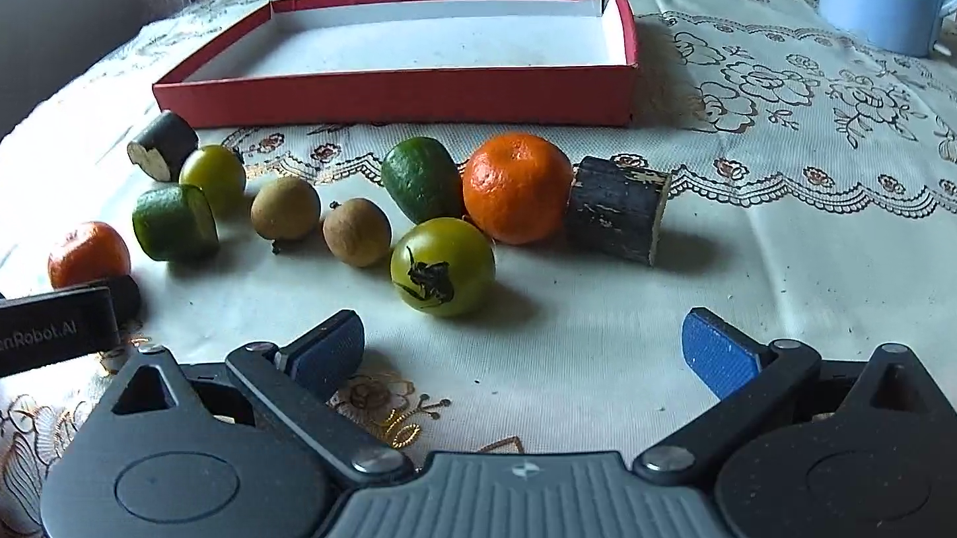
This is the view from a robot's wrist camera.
Q: Supposing the image were spun a quarter turn four times, would the green tomato at (214, 169) lie to the left or right of the green fruit at (442, 268)?
A: left
Q: Should a planner that only sees the left half of the picture be able to grasp the green tomato at (214, 169)?
A: yes
